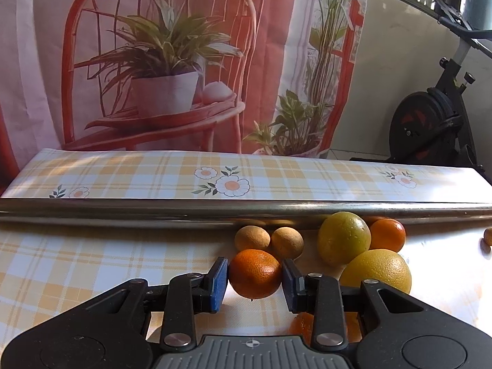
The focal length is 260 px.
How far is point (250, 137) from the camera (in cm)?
70.5
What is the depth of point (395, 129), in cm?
121.2
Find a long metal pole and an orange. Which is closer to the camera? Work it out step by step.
Long metal pole: at (167, 214), depth ≈ 21.1 cm
Orange: at (255, 271), depth ≈ 13.5 cm
Comparison: 13.5 < 21.1
Closer to the camera: orange
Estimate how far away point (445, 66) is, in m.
0.81
